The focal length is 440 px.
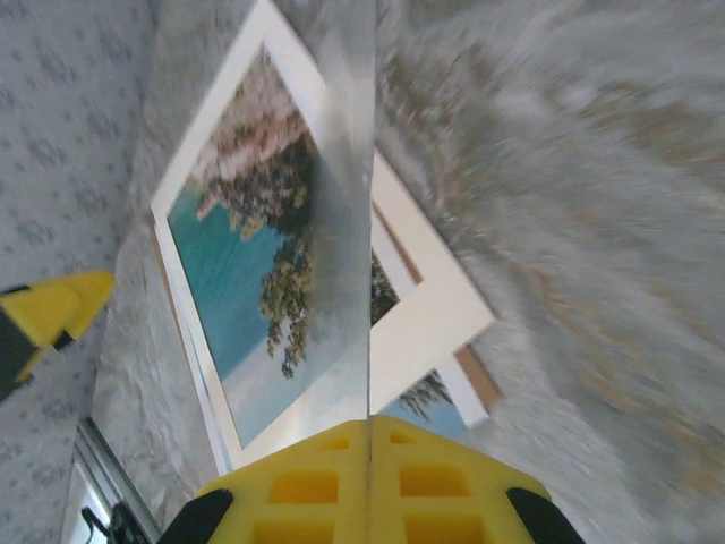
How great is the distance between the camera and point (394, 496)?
0.062m

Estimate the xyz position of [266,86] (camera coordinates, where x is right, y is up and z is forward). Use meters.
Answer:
(-0.094, 0.181, 0.428)

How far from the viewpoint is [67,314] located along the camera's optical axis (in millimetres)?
276

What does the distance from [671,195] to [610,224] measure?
0.028 metres

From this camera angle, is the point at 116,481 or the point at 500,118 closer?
the point at 500,118

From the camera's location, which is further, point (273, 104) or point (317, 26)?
point (273, 104)

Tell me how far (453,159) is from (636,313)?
13.8cm

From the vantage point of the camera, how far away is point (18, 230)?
24.59 inches

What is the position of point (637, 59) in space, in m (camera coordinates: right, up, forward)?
(0.135, 0.105, 0.216)

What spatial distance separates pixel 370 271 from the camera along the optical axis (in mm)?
323

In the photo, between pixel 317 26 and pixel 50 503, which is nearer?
pixel 317 26

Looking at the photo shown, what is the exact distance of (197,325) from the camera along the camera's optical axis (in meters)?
0.487

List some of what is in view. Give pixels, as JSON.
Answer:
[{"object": "thin clear pane", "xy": [351, 147]}]

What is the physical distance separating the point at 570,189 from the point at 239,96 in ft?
1.175

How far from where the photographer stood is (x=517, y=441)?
244mm

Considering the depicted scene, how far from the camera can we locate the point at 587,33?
23.2 centimetres

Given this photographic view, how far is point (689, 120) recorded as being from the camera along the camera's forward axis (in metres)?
0.200

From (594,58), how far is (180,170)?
1.528 feet
